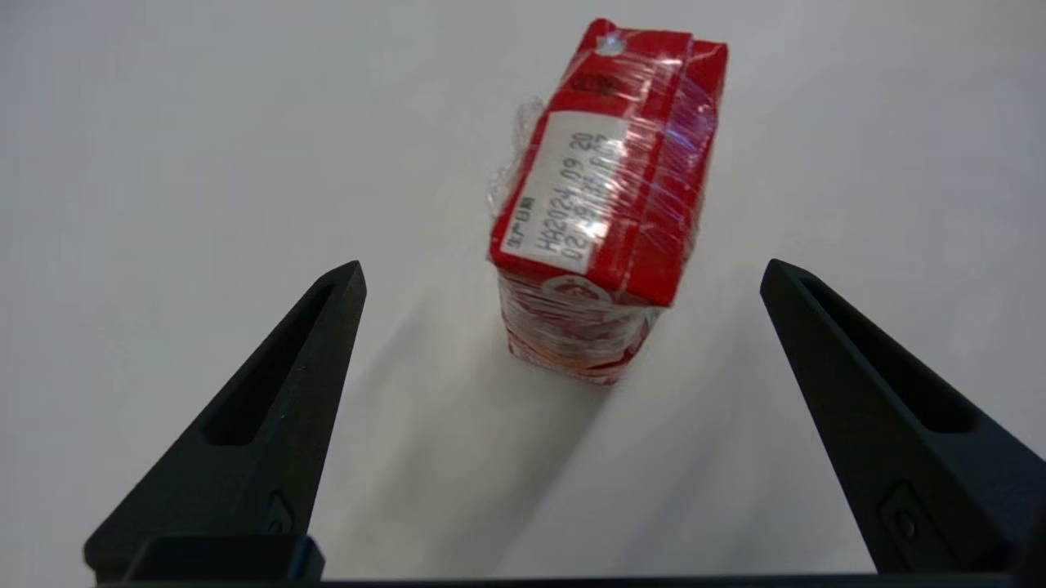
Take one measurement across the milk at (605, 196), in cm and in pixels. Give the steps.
Actual size: about 3.2 cm
Edges: (511, 166), (697, 226)
Apparent size = sqrt((697 - 511)^2 + (226 - 166)^2) = 195 px
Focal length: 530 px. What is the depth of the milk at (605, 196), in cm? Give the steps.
Depth = focal length * actual size / apparent size = 530 * 3.2 / 195 = 8.7 cm
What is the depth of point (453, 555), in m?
0.147
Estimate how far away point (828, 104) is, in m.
0.185
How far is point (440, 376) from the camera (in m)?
0.161
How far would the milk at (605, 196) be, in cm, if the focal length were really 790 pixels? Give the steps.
Depth = focal length * actual size / apparent size = 790 * 3.2 / 195 = 13.0 cm
